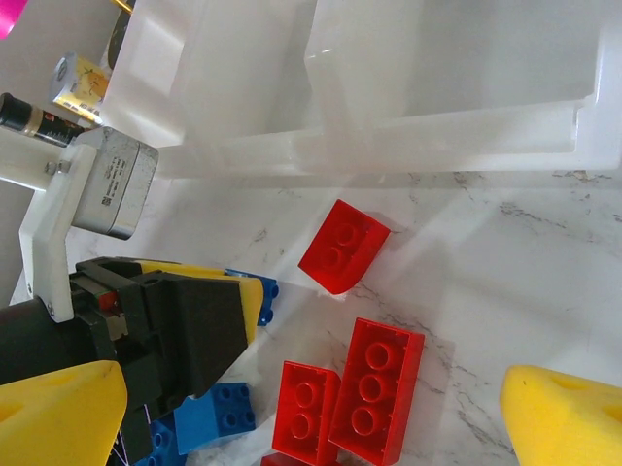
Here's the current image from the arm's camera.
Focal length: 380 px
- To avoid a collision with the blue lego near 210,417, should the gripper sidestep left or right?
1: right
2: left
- 1
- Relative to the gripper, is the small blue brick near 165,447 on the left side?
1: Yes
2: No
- 1
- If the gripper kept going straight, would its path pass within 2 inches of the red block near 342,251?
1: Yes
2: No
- 1
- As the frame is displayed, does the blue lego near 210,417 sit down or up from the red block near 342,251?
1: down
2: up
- 1
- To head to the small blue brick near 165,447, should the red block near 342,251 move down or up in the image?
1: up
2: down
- 2
